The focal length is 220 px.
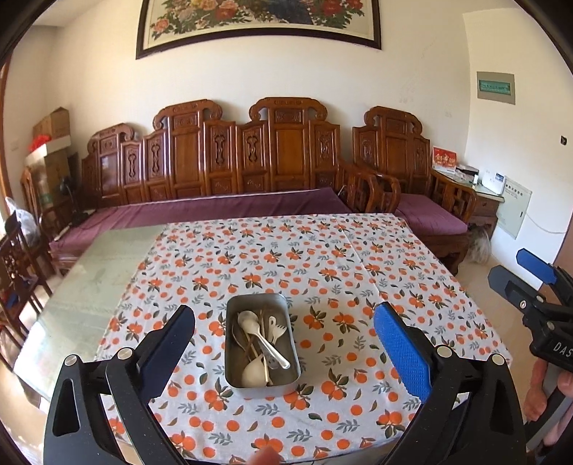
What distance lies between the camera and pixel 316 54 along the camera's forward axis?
1191mm

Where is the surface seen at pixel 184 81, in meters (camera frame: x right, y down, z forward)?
(-0.711, -1.069, 1.185)

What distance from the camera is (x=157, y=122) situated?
49.49 inches

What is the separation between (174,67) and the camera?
1117 mm

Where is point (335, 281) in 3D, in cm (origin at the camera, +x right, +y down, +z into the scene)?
(13.0, 12.8, 56.7)

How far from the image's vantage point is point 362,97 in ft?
4.439

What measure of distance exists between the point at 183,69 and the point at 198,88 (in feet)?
0.690

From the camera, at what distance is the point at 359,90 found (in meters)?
1.328

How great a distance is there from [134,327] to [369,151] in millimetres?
1644

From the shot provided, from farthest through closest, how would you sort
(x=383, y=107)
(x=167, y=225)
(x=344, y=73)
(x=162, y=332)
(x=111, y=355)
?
(x=383, y=107), (x=344, y=73), (x=167, y=225), (x=111, y=355), (x=162, y=332)

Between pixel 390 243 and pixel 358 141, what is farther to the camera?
pixel 358 141

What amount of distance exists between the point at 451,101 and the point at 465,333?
2.010 metres

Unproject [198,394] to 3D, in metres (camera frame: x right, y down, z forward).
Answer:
(-0.155, 0.283, 0.294)

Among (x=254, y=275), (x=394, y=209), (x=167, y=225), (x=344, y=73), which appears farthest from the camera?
(x=344, y=73)

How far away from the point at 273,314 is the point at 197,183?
123.5 centimetres

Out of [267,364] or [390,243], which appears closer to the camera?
[267,364]

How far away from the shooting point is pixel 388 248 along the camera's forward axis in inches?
27.56

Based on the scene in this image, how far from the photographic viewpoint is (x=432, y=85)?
1273 millimetres

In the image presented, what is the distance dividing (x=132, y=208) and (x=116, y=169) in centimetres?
40.5

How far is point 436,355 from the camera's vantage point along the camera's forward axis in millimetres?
62

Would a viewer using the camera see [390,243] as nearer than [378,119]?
Yes

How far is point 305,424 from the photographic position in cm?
25.8

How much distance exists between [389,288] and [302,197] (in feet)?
3.033
